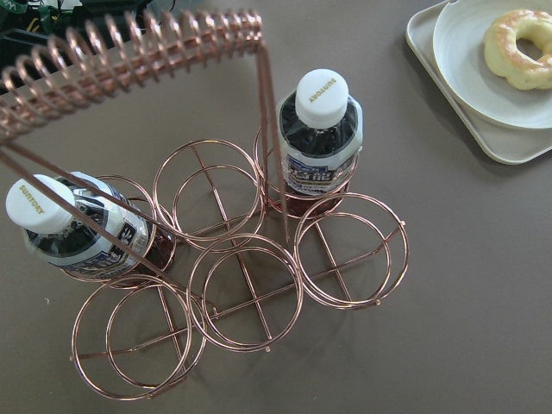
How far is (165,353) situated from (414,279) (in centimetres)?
26.0

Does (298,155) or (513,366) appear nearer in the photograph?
(298,155)

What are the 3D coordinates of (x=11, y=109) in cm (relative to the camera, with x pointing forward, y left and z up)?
(11.5, 7.6, 2.9)

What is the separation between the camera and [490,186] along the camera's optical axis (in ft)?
1.426

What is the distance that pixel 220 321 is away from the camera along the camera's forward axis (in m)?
0.402

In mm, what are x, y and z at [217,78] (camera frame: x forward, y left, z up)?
(482, 70, 157)

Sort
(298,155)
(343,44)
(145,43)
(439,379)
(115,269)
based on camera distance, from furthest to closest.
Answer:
1. (343,44)
2. (439,379)
3. (115,269)
4. (298,155)
5. (145,43)

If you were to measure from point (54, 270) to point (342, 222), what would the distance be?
0.308 m

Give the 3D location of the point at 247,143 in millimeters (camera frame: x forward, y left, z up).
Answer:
(457, 33, 75)

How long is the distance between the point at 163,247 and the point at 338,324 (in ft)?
0.609

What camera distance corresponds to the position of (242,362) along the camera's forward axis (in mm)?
390

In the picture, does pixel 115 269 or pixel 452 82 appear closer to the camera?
pixel 115 269

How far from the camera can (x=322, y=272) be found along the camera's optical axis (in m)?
0.409

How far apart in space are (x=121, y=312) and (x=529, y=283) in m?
0.414

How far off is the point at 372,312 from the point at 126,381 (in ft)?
0.819

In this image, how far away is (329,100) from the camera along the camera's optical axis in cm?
22.7

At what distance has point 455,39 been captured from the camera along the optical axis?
1.575 ft

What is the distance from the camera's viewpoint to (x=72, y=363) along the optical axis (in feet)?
1.293

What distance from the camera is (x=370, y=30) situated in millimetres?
495

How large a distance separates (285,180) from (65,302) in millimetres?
268

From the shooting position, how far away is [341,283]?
40.7 cm

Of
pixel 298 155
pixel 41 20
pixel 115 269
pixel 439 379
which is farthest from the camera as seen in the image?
pixel 41 20

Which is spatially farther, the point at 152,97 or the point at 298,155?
the point at 152,97
